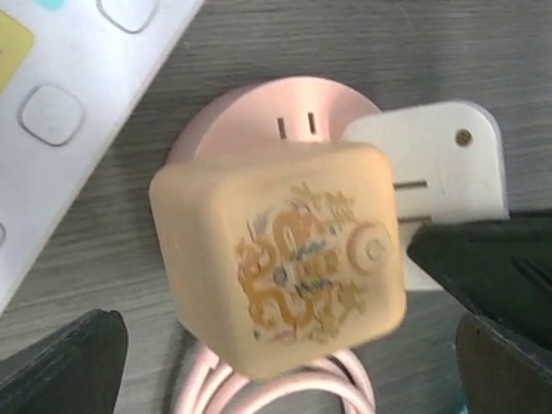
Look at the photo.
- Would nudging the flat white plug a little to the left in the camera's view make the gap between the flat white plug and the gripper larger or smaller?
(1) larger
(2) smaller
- 2
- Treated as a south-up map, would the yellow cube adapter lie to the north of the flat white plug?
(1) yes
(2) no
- 1
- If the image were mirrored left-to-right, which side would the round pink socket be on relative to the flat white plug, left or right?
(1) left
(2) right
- 2
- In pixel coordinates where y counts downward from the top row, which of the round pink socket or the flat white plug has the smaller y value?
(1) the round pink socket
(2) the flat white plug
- 1
